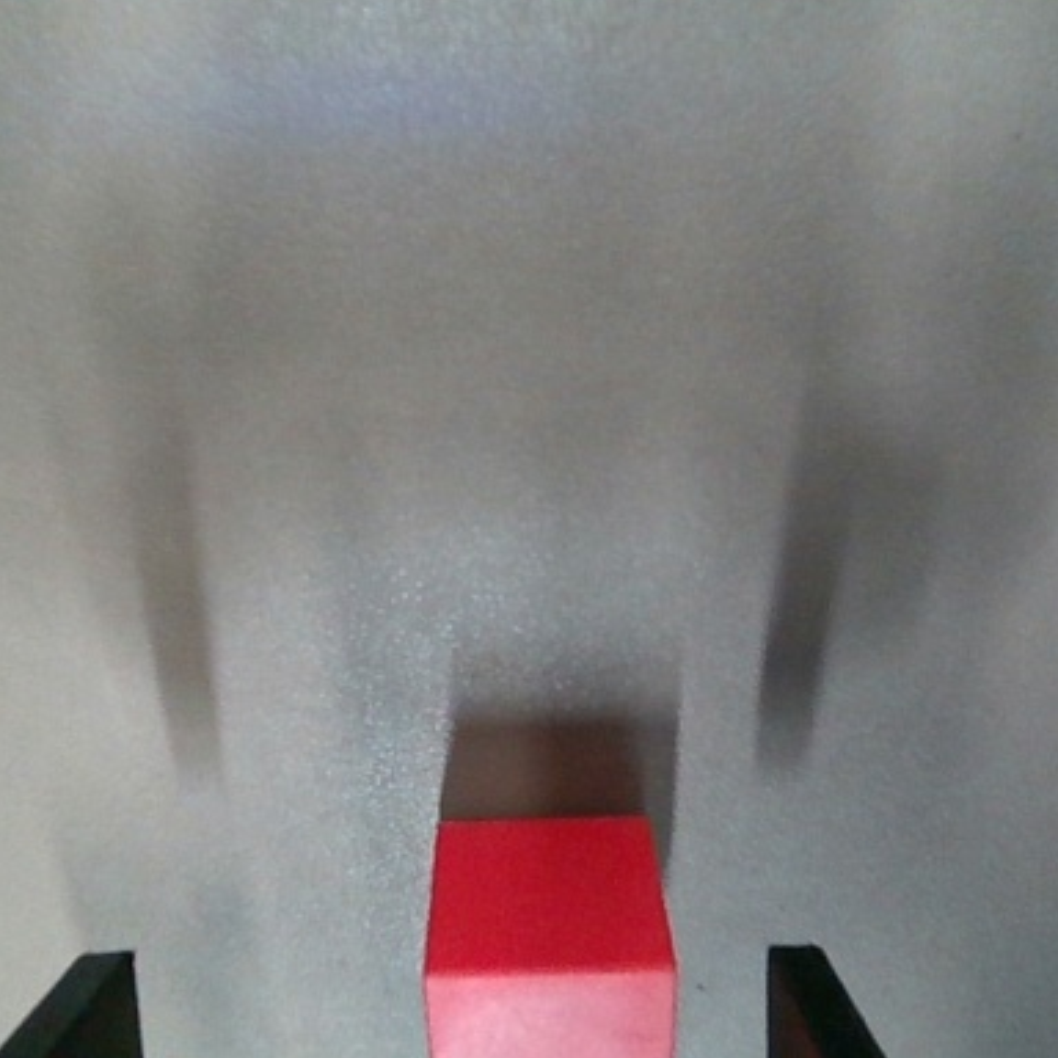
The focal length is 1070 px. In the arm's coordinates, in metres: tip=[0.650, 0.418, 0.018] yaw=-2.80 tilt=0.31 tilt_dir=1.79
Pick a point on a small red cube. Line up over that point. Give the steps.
Small red cube: pixel (549, 1009)
Where the gripper would land: (454, 968)
Offset right in the picture ~ 0.014 m
Offset up in the picture ~ 0.010 m (as if seen from straight overhead; perspective puts the point's pixel below the landing spot)
Picture right, in the arm's axes = (cos(yaw), sin(yaw)) = (cos(-2.80), sin(-2.80)) = (-0.942, -0.335)
Picture up, in the arm's axes = (-sin(yaw), cos(yaw)) = (0.335, -0.942)
Move = offset right * picture right + offset up * picture up = 0.014 * (-0.942, -0.335) + 0.010 * (0.335, -0.942) = (-0.010, -0.014) m
Target = tip + move = (0.650, 0.418) + (-0.010, -0.014) = (0.640, 0.404) m
Distance to move = sqrt((-0.010)**2 + (-0.014)**2) = 0.017 m
Lined up already (within 0.02 m)? 0.017 < 0.02, so yes
